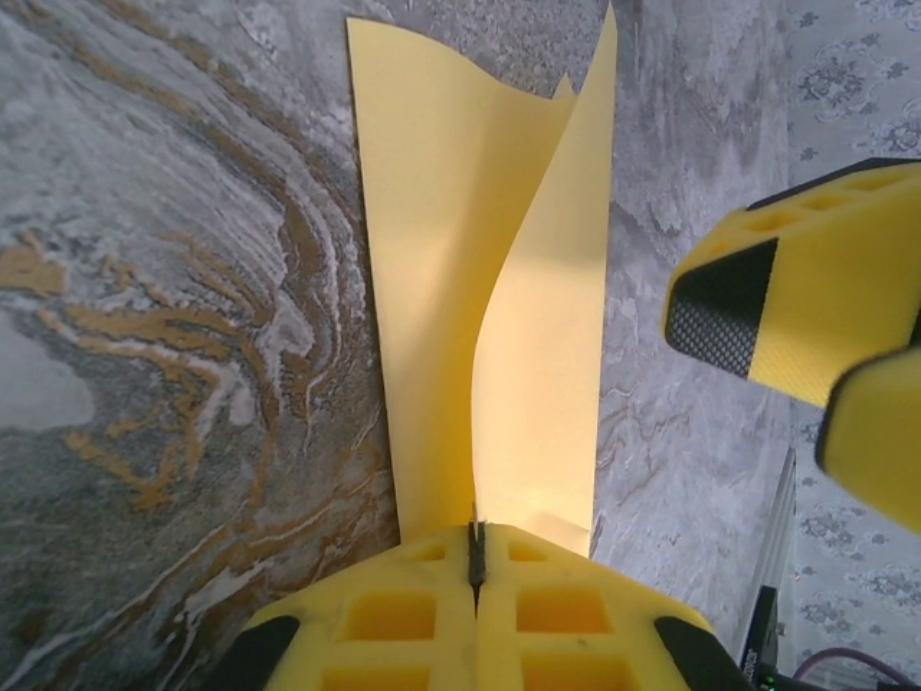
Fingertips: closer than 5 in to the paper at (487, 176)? yes
